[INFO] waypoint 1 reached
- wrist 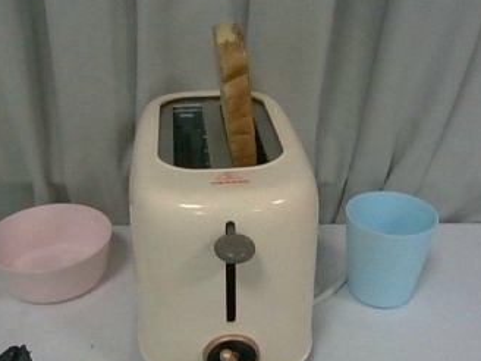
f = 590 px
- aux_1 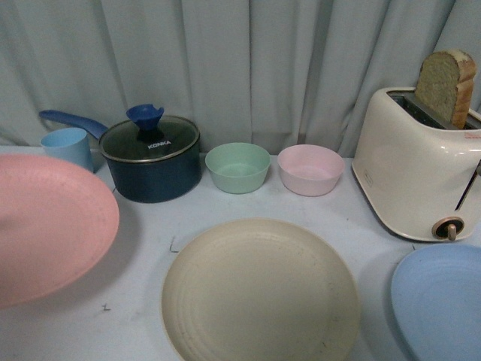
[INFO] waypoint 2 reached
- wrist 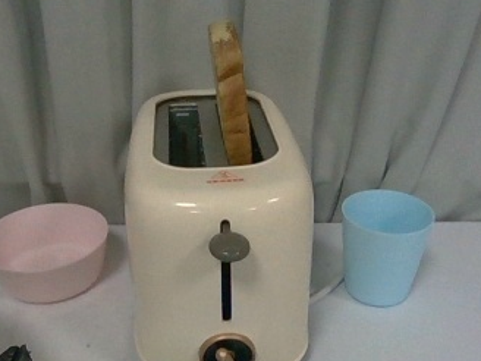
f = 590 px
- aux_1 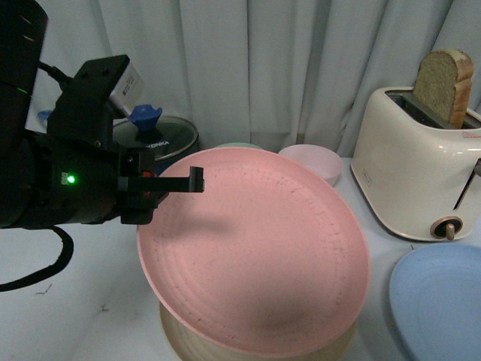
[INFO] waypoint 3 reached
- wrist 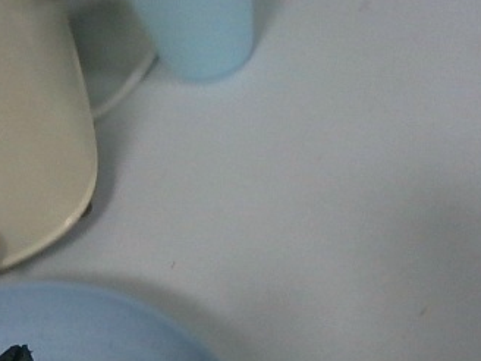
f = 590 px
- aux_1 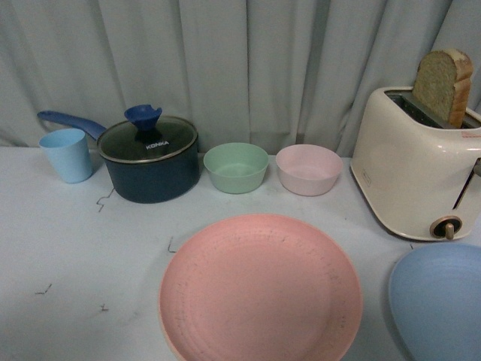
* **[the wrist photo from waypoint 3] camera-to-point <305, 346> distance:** 22.9 cm
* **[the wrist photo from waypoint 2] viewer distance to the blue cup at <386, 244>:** 46.0 cm
